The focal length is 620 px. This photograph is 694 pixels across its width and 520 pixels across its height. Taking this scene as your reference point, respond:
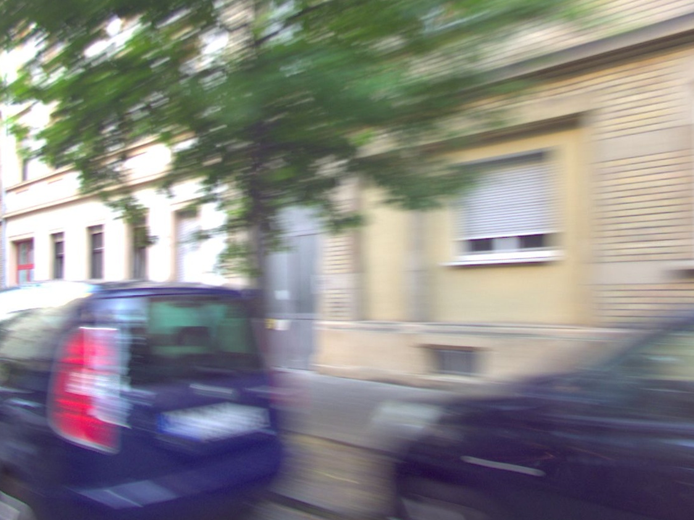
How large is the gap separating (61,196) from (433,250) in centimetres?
1269

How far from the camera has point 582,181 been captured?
7.84 metres

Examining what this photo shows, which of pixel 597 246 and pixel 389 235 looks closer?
pixel 597 246

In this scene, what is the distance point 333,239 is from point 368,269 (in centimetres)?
132

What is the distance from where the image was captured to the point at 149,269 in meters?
15.7

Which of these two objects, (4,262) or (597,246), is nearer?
(597,246)

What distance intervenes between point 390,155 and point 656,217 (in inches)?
123

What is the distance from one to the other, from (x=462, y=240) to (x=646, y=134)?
2816 mm

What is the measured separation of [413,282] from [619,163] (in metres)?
3.24

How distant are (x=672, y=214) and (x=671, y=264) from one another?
1.82ft

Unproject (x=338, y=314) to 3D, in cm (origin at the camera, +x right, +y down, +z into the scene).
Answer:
(-14, 90, 1032)

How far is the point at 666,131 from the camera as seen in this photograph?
281 inches

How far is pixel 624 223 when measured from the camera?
7330mm

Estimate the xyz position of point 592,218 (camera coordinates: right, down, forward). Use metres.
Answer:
(3.06, -0.50, 7.77)

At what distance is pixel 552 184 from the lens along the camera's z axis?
27.3 feet

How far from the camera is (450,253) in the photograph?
9.11 metres

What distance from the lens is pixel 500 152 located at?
8648 millimetres

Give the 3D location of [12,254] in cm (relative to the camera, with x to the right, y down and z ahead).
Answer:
(-1111, -17, 2026)

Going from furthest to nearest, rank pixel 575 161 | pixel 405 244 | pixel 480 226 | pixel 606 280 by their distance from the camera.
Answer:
pixel 405 244, pixel 480 226, pixel 575 161, pixel 606 280

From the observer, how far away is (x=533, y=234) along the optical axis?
8.49 meters

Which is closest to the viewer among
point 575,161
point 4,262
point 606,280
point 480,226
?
point 606,280

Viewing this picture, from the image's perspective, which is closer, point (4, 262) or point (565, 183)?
point (565, 183)

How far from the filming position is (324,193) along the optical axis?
8114 millimetres
